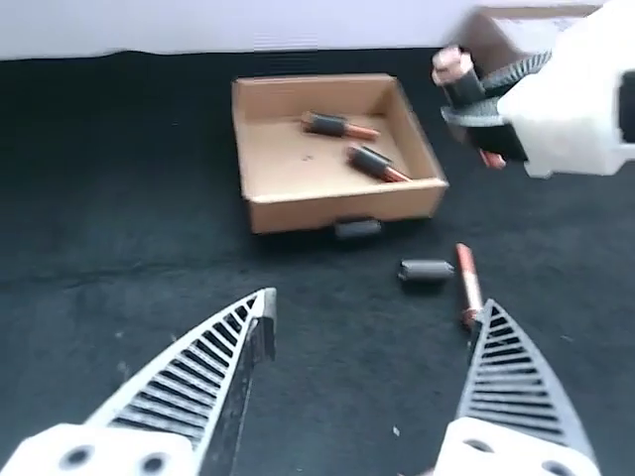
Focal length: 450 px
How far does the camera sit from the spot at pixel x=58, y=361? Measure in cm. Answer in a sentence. Relative to the camera, the spot at pixel x=58, y=361 sits at a depth of 27.9 cm.
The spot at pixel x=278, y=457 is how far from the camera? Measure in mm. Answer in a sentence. The spot at pixel x=278, y=457 has a depth from the camera of 259 mm.
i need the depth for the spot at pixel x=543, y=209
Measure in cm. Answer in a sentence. The spot at pixel x=543, y=209 appears at a camera distance of 40.7 cm.
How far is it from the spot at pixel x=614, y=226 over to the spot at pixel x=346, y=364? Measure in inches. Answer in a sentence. The actual distance between the spot at pixel x=614, y=226 and the spot at pixel x=346, y=364 is close to 11.3 in.
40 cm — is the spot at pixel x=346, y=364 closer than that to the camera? Yes
